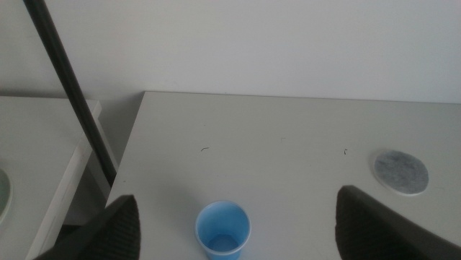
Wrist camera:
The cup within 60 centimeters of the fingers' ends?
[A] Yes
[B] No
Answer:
[A] Yes
